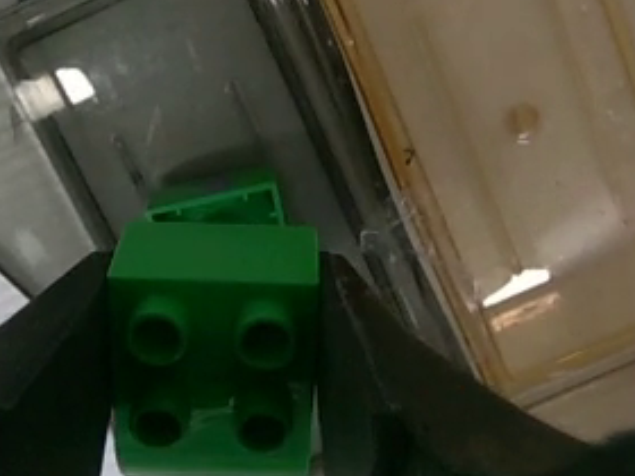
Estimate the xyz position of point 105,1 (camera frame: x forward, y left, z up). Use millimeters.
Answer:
(214, 53, 59)

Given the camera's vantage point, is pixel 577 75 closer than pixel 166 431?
No

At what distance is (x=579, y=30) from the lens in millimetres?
229

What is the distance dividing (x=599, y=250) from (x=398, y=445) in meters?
0.187

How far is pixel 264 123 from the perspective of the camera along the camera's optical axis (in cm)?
22.8

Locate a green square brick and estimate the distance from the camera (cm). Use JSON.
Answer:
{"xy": [214, 350], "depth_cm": 13.6}

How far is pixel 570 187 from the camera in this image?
9.56 inches

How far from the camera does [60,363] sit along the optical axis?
0.334 feet

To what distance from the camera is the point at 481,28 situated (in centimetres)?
22.7

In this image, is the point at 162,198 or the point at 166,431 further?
the point at 162,198

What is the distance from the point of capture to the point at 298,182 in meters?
0.234

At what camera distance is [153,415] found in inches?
5.48

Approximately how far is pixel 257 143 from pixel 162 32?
0.037 meters

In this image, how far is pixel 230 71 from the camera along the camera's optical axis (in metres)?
0.223

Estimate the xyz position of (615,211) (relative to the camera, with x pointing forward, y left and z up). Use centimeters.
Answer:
(24.6, -8.0, 0.7)

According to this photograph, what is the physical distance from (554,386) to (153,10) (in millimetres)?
152

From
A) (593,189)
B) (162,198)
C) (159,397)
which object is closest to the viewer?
(159,397)

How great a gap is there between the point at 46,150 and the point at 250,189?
0.190 feet
